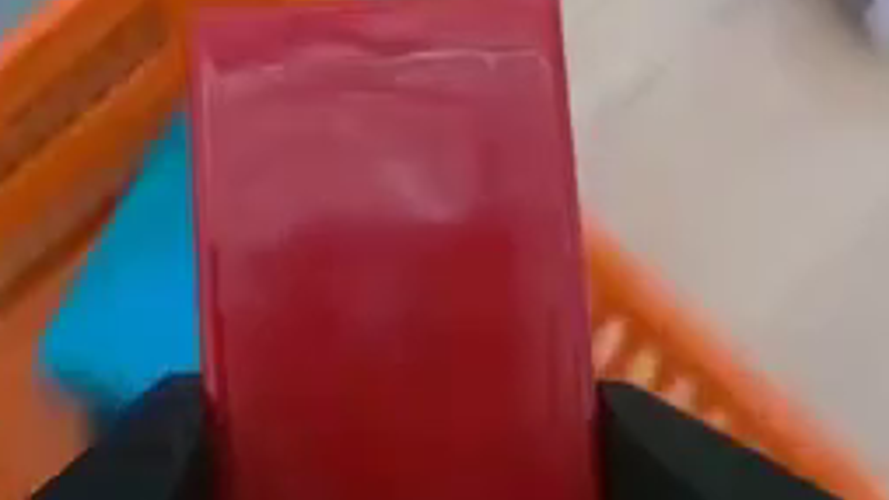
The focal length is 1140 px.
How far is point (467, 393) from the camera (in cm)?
9.5
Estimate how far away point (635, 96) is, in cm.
23.7
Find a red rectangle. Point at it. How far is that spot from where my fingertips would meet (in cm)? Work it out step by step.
Where the fingertips would meet: at (397, 421), depth ≈ 11.0 cm
Red rectangle: at (379, 110), depth ≈ 9.8 cm
Ahead = object depth - fingertip depth = 9.8 - 11.0 = -1.2 cm
Right of the fingertips ≈ -0.3 cm
Down from the fingertips ≈ -2.9 cm
Distance = √(ahead² + right² + down²) = √((-1.2)² + (-0.3)² + (-2.9)²) = 3.2 cm
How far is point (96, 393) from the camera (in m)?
0.20
